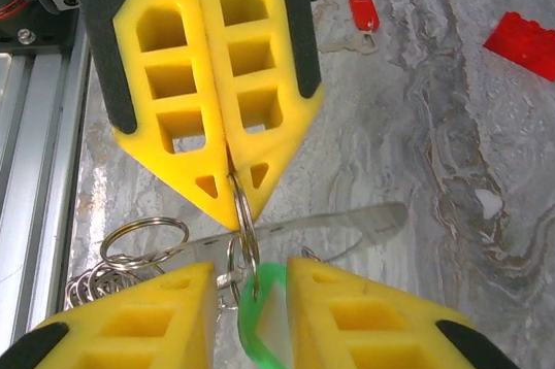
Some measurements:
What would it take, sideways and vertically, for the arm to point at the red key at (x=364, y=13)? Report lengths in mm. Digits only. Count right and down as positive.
(+107, -9)

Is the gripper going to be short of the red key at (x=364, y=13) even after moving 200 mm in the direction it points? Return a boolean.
True

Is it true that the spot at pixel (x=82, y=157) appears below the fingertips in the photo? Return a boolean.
False

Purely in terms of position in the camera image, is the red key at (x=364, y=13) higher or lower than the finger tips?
Higher

